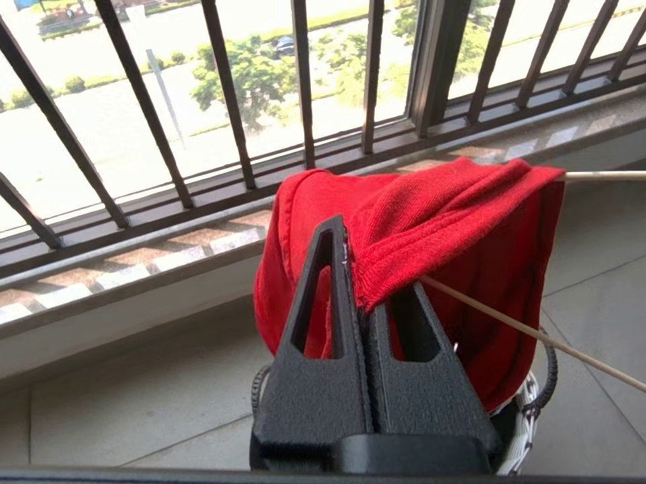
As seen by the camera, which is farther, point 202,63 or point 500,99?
point 500,99

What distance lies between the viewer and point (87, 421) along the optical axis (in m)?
0.912

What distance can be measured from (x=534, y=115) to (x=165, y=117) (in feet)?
2.834

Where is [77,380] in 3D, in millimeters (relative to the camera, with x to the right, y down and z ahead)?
(-560, 315, 971)

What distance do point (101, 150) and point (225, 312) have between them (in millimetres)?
462

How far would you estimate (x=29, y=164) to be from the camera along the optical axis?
2.414 feet

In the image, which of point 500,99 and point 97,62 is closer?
point 97,62

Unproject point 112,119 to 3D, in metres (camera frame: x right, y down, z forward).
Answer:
(-0.358, -0.207, 0.732)

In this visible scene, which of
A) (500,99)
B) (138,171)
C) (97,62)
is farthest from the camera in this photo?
(500,99)

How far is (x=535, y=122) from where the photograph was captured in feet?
3.681

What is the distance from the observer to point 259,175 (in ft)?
3.019

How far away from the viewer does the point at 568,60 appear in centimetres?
108.2

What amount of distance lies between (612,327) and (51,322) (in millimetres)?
1264

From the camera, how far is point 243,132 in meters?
0.841

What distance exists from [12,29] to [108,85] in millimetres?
140

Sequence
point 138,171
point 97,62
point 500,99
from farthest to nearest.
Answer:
point 500,99
point 138,171
point 97,62

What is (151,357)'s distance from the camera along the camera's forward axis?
0.995 meters

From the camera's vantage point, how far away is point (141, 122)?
75.5 centimetres

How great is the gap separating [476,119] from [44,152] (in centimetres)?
88.7

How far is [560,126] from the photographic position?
112.7 centimetres

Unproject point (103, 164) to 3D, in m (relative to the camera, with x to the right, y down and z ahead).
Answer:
(-0.404, -0.143, 0.795)

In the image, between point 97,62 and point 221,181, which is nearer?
point 97,62

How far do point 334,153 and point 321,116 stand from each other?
0.085 meters
